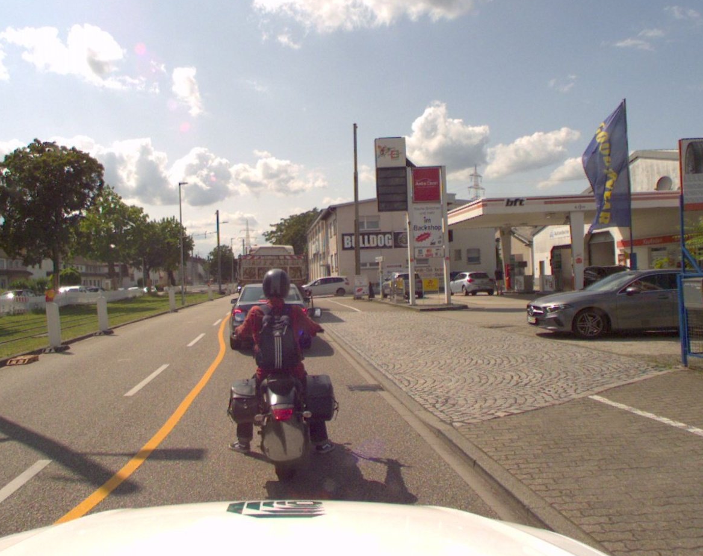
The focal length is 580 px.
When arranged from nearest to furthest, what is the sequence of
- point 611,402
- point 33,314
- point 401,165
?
1. point 611,402
2. point 401,165
3. point 33,314

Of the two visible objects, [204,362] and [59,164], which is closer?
[204,362]

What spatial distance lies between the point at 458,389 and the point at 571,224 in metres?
24.8

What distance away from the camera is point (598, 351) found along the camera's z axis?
35.1ft

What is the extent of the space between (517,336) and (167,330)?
10.7 metres

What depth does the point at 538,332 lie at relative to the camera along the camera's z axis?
14.3 metres

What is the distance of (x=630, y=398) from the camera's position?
701 cm

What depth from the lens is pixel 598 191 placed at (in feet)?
58.0

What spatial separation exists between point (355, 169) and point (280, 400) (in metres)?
33.6

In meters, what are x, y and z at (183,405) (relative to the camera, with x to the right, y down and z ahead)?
(-2.14, 1.57, 7.09)

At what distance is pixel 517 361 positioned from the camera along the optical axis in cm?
995

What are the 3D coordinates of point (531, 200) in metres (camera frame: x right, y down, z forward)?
(8.37, -3.72, 29.90)

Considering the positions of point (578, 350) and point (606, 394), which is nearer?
point (606, 394)

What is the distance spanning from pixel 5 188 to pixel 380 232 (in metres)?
29.3

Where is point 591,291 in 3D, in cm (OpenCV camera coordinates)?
(490, 29, 1317)

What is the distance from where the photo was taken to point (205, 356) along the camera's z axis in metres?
11.7

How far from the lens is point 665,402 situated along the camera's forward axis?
674cm

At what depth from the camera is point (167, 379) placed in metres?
8.96

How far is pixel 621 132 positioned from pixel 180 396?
1497 centimetres

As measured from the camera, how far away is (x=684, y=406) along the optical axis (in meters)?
6.60

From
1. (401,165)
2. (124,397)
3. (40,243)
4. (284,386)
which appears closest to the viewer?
(284,386)

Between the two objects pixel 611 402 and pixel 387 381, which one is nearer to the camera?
pixel 611 402

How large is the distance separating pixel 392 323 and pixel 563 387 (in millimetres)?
10600
